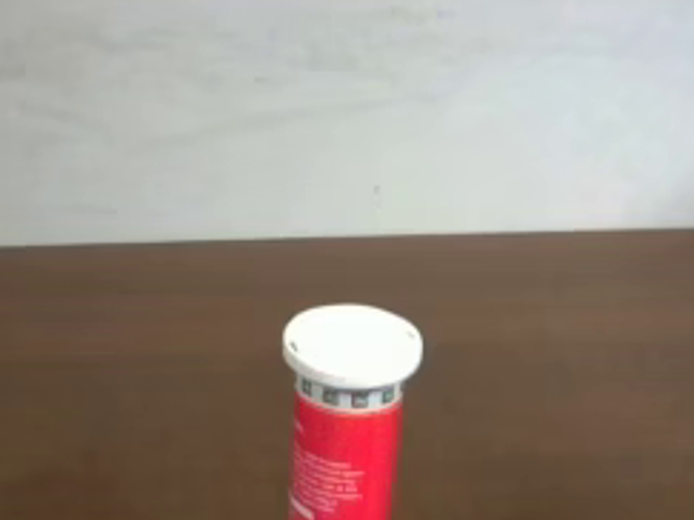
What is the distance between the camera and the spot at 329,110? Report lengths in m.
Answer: 0.621 m.
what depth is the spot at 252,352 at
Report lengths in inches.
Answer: 19.9 in.
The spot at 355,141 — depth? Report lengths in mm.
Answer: 632 mm.
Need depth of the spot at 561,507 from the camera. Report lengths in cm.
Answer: 40.0 cm.
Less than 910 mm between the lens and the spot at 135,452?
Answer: Yes.
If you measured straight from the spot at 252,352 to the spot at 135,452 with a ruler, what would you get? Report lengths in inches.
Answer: 4.3 in.
